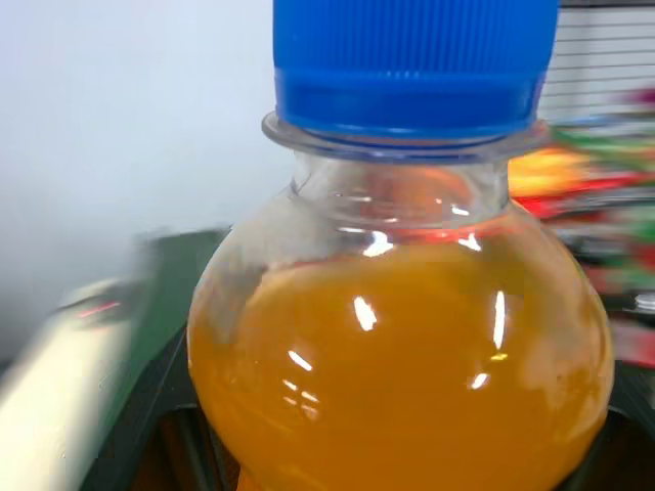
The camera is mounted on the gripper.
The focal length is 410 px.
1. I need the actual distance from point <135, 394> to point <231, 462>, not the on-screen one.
The distance is about 26 millimeters.
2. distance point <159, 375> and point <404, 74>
Roughly 58 millimeters in a straight line.
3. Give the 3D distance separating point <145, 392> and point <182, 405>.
I'd say 10 millimeters.
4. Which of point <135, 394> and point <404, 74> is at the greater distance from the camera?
The more distant is point <135, 394>.
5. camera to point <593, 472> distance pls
The depth is 67 millimeters.
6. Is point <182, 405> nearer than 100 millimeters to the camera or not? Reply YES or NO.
YES
